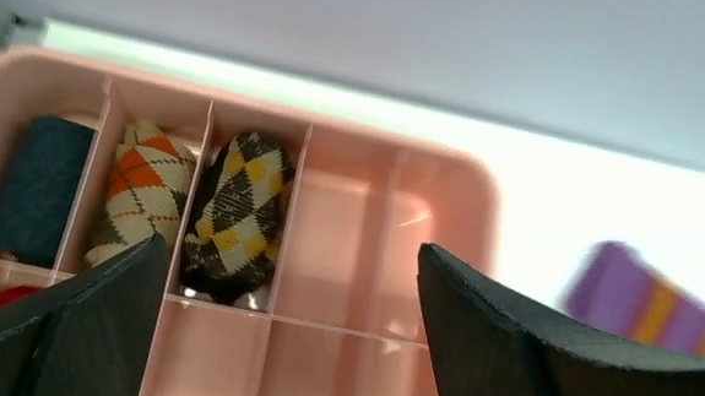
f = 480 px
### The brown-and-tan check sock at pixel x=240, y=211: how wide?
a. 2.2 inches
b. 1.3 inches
a.

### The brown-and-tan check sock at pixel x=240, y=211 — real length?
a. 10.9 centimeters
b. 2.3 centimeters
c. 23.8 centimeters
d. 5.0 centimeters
a.

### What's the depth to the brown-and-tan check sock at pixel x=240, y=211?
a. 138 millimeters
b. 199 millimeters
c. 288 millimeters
c.

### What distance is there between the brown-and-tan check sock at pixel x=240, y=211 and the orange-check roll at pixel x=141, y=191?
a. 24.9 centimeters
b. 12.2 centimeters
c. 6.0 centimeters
c.

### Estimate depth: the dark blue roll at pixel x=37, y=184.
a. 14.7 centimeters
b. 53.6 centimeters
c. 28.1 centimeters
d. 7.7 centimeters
c.

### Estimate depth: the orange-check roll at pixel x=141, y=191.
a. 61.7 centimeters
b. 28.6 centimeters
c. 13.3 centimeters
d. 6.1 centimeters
b.

